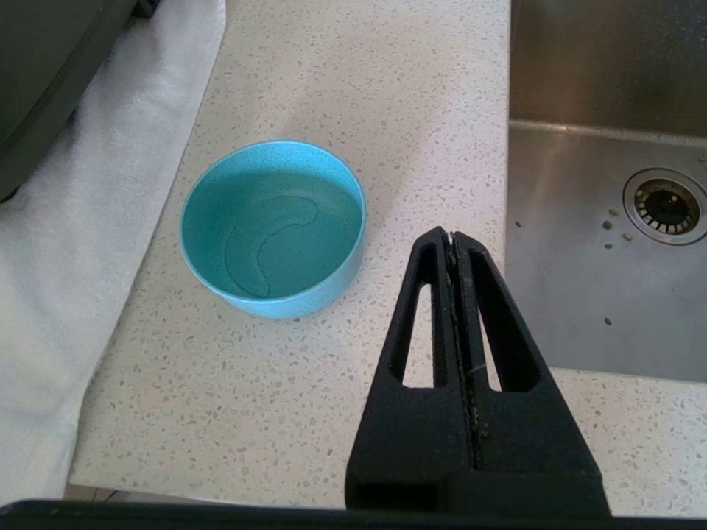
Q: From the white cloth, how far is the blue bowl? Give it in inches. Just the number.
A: 7.3
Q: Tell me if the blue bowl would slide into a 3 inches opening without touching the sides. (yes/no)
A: No.
